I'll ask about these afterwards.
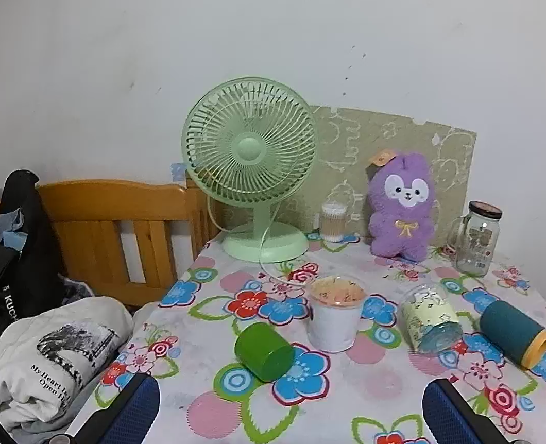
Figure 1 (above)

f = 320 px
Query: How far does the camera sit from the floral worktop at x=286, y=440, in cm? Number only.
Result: 24.1
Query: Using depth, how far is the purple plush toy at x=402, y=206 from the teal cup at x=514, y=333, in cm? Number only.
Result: 32.3
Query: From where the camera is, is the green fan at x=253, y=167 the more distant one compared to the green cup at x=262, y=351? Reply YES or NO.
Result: YES
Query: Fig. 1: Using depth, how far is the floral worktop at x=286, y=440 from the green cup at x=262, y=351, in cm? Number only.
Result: 9.4
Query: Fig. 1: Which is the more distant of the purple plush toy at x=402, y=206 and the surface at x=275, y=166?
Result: purple plush toy at x=402, y=206
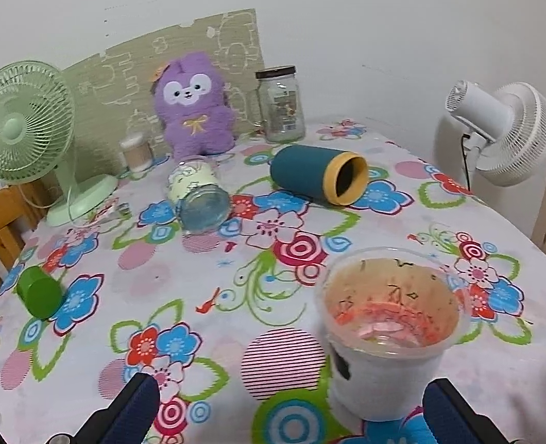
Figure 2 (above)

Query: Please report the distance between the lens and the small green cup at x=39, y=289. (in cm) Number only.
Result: 27.5
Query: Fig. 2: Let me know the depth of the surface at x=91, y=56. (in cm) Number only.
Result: 52.6
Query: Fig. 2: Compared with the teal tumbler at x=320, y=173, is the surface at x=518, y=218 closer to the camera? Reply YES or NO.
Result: NO
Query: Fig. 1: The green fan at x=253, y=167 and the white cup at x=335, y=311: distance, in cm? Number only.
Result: 25.8
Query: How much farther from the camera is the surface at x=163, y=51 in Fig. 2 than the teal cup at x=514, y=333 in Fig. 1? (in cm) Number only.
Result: 25.6
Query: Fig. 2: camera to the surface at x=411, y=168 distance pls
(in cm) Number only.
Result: 41.7
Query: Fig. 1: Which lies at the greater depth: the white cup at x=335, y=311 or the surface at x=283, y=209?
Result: surface at x=283, y=209
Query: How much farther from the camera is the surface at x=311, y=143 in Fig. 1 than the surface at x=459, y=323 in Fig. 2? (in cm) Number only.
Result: 37.0
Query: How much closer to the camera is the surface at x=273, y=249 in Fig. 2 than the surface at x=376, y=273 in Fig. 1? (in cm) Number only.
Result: 23.6
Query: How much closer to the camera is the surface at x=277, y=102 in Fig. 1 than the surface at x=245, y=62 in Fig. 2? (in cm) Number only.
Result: 15.5
